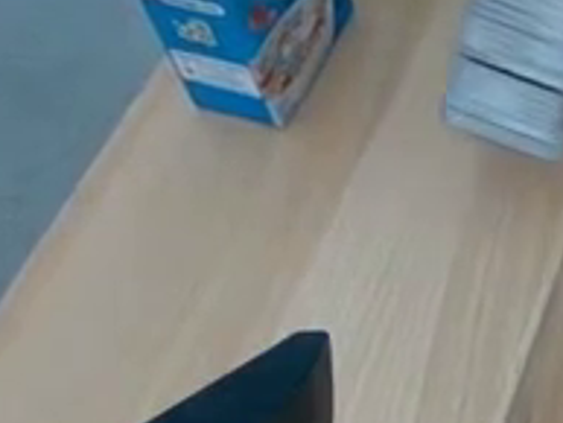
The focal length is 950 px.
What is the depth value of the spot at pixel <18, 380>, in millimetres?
Roughly 358 mm.
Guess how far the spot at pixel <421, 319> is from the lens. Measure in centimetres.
Roughly 33.2 cm.
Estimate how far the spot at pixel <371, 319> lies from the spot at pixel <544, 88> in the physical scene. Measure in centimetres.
Roughly 10.2 cm.
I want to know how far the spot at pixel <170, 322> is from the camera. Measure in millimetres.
Roughly 357 mm.
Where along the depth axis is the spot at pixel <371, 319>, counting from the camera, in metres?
Roughly 0.337 m.
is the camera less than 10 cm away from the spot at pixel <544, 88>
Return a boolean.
False
